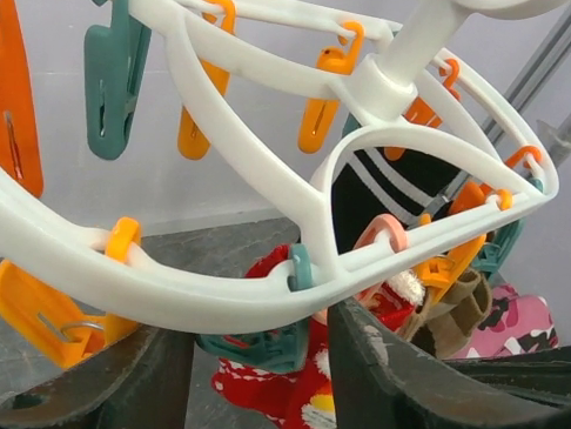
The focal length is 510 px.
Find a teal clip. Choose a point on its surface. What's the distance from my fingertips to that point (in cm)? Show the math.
Where the fingertips would meet: at (260, 301), depth ~ 14.9 cm
Teal clip: at (118, 42), depth ~ 17.2 cm
Ahead = object depth - fingertip depth = 17.2 - 14.9 = 2.3 cm
Right of the fingertips ~ -4.9 cm
Down from the fingertips ~ -8.5 cm
Straight-line distance = sqrt(ahead**2 + right**2 + down**2) = sqrt(2.3**2 + (-4.9)**2 + (-8.5)**2) = 10.1 cm
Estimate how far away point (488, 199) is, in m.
0.223
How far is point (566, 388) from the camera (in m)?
0.199
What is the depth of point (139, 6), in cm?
16.6
